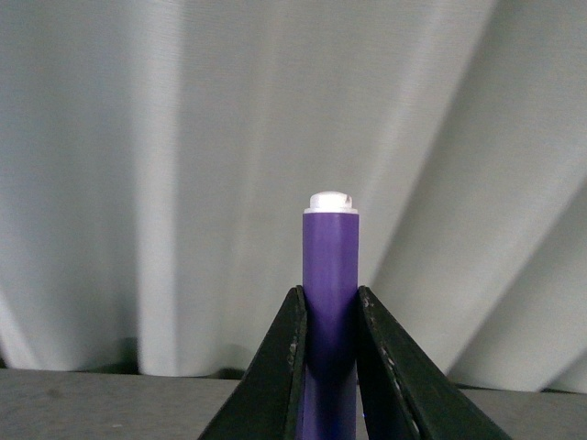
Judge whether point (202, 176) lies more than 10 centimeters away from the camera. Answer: yep
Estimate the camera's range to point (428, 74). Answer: It's about 27.6 centimeters away.
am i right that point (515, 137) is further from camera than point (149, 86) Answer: yep
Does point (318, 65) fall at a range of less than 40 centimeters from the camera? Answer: yep
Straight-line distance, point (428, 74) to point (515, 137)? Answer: Somewhere around 10.9 centimeters.
